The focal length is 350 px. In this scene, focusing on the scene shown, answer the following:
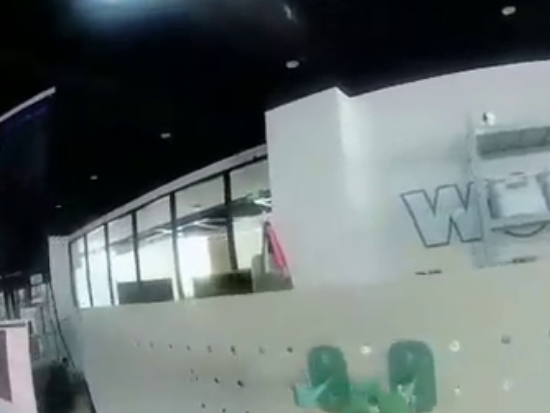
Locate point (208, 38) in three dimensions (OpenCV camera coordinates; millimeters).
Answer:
(-559, -1223, 2335)

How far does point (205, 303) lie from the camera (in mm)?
250

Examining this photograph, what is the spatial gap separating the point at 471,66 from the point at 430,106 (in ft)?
1.733

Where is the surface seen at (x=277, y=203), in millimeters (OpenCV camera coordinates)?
(21, -28, 2982)

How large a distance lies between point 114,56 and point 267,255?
2.055 metres

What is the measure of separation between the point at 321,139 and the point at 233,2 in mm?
1344

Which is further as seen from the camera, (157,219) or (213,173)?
(157,219)

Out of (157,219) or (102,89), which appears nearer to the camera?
(102,89)

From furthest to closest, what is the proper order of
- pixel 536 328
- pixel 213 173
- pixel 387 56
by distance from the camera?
pixel 213 173, pixel 387 56, pixel 536 328

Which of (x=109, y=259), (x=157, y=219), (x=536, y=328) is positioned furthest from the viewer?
(x=109, y=259)

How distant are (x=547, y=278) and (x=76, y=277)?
23.364ft

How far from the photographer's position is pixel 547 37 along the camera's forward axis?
1848 mm

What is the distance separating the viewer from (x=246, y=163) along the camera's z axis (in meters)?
4.232

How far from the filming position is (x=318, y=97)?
2916mm

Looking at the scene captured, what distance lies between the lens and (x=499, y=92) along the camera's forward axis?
7.413 feet

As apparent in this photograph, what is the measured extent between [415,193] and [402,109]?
0.746 meters

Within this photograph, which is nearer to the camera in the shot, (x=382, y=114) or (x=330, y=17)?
(x=330, y=17)

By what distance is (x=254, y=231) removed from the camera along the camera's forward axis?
4058 mm

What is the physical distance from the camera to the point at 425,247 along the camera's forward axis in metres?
2.466

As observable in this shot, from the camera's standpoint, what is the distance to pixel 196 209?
4.685 metres

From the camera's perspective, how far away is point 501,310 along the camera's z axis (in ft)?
0.456

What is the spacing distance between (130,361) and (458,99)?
286.0cm

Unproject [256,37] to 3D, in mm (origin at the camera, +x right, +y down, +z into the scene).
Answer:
(-212, -1241, 2365)
